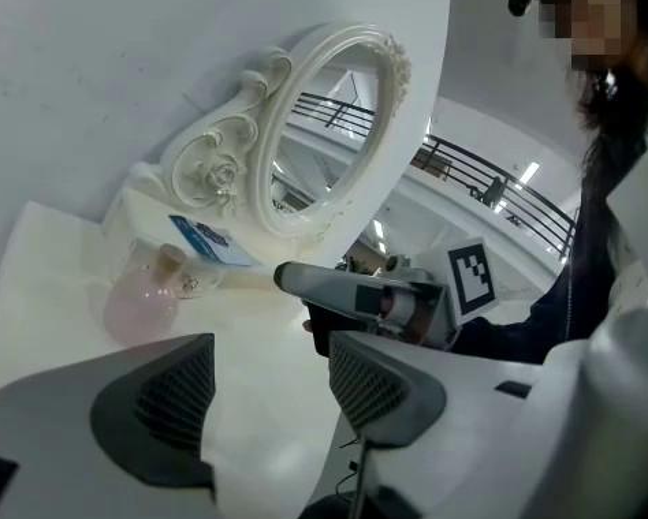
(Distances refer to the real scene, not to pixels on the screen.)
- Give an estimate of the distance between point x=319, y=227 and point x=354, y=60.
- About 53.1cm.
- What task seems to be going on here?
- Handheld grippers seem to be used to handle items on a dressing table, though the exact task isn't clear.
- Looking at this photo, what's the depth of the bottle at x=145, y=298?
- The depth is 15.0cm.
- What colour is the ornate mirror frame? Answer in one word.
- White
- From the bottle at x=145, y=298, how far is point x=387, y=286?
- approx 21.2cm
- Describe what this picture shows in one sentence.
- A gripper's jaws point toward a white dressing table with an ornate oval mirror, a pink glass vessel and a small card, while a person in dark clothing stands on the right near another device with a black-and-white marker.
